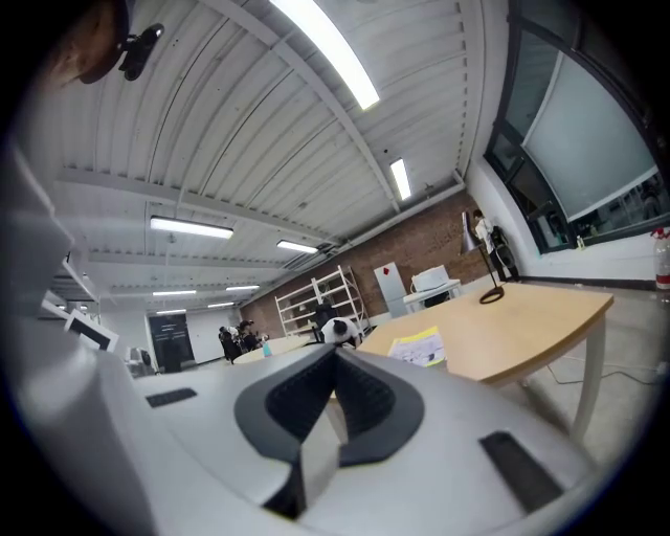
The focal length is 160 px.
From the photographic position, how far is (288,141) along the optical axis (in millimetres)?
1474

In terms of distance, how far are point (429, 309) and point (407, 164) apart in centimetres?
260.2

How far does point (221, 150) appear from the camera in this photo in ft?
4.045

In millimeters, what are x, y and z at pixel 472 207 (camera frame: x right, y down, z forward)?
(3382, -1427, 2945)

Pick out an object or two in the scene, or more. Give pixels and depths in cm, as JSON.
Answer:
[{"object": "book", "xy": [419, 347], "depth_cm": 45.6}]

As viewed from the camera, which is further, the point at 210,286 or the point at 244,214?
the point at 210,286

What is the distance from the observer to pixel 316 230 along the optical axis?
3.788 m

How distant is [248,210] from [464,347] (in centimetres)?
281.3

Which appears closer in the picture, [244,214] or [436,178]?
[244,214]

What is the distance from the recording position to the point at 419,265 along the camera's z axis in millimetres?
3673

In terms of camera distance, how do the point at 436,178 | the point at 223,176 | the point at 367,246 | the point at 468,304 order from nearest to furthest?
the point at 468,304 → the point at 223,176 → the point at 436,178 → the point at 367,246

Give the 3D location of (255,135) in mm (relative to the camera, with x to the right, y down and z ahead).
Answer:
(-804, -1365, 1258)

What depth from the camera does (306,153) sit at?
67.04 inches

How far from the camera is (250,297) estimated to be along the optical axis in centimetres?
565.8

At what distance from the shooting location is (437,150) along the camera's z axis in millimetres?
2123

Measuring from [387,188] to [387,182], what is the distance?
220mm

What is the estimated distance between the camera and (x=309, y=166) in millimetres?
1938

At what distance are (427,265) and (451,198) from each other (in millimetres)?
1822
